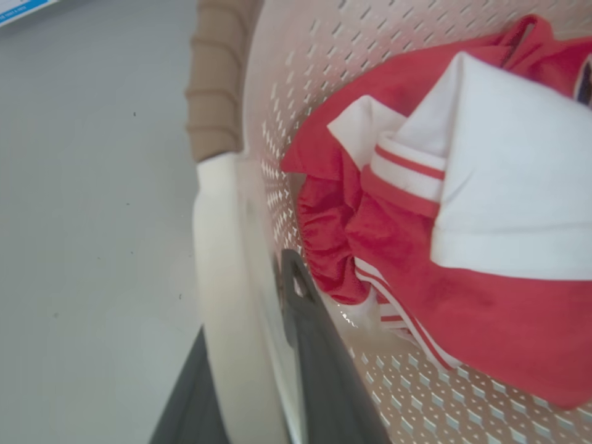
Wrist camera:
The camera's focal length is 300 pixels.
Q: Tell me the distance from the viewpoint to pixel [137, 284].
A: 200mm
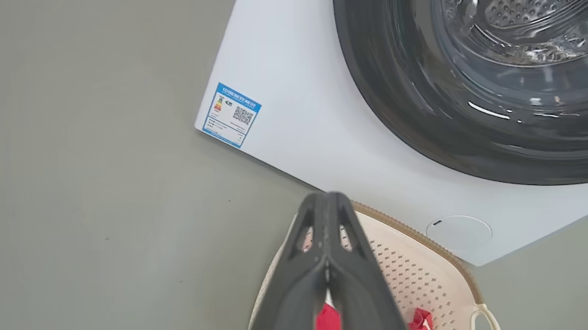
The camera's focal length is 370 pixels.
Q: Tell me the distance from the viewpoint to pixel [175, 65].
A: 697mm
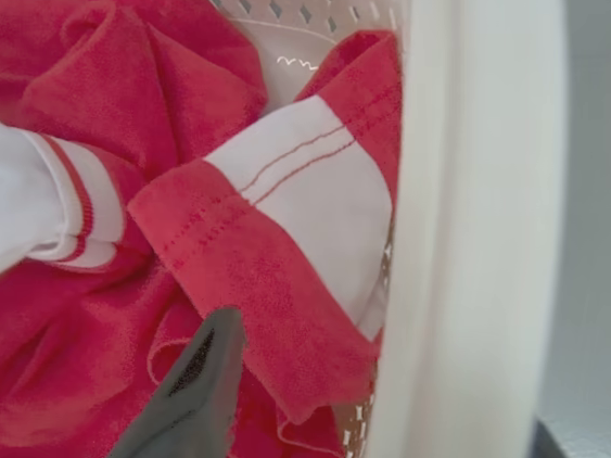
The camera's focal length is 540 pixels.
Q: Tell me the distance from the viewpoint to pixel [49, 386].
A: 155mm
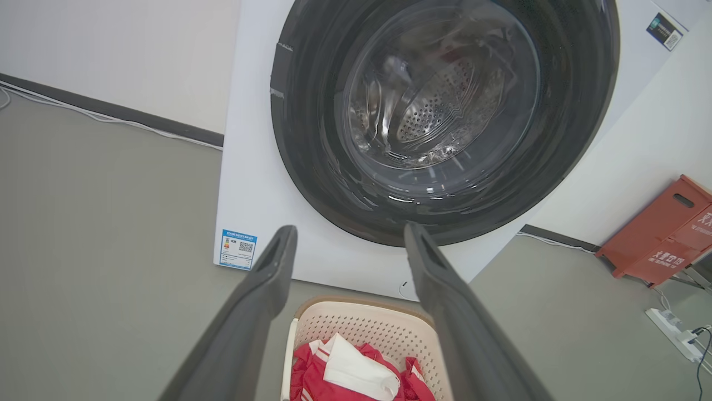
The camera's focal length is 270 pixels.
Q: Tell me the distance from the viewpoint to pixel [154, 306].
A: 497mm
